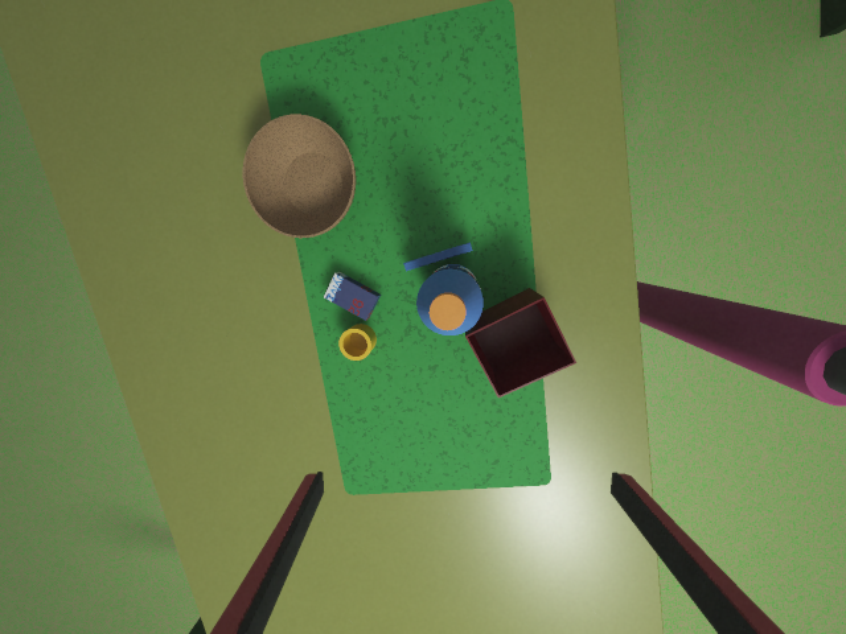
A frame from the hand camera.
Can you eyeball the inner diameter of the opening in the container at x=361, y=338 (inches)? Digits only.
1.2

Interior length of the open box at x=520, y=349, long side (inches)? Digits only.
3.3

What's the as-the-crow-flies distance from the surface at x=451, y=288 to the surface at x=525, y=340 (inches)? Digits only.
6.9

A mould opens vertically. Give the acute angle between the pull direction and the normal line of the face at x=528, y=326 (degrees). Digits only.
0

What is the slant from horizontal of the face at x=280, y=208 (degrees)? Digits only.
49

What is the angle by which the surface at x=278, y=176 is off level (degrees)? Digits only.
44

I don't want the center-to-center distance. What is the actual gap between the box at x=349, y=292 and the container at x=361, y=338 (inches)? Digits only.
0.4

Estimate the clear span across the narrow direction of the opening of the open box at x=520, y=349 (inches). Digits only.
2.9

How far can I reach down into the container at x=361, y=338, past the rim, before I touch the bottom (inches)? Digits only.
1.1

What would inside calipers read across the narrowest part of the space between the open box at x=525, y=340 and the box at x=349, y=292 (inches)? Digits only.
4.3

